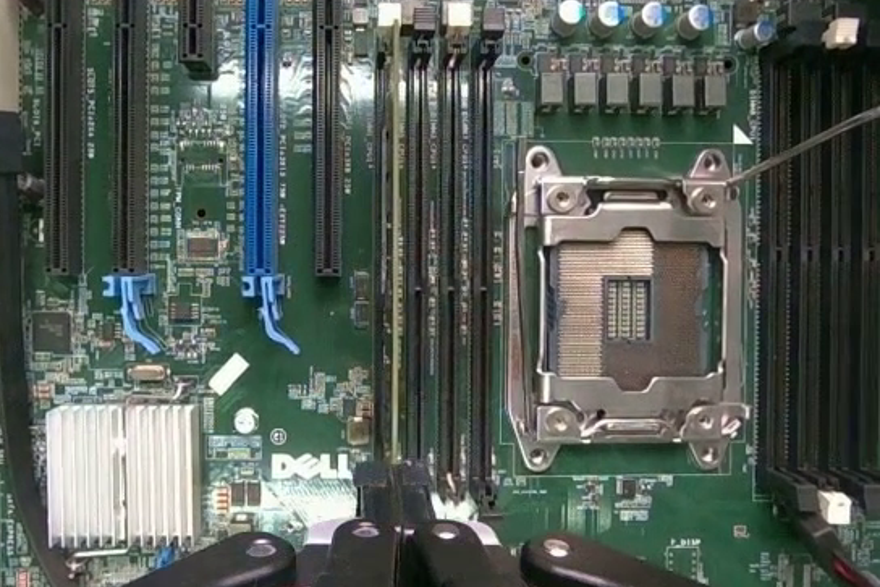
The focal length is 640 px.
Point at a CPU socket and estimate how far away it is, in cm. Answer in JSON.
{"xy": [626, 267], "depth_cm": 20.1}
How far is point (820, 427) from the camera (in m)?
0.203
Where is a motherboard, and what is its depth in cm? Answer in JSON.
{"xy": [385, 143], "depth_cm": 19.9}
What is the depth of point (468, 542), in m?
0.106
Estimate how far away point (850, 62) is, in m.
0.197
